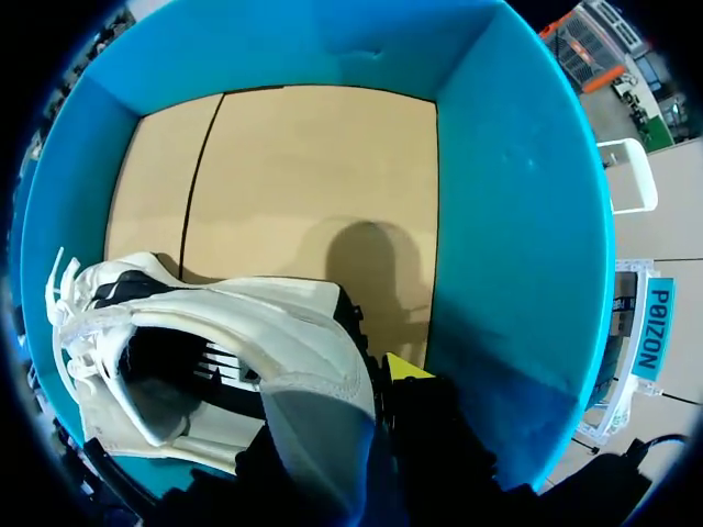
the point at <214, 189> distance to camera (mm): 151
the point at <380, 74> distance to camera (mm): 146
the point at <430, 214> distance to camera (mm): 175
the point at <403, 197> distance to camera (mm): 172
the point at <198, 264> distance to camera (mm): 150
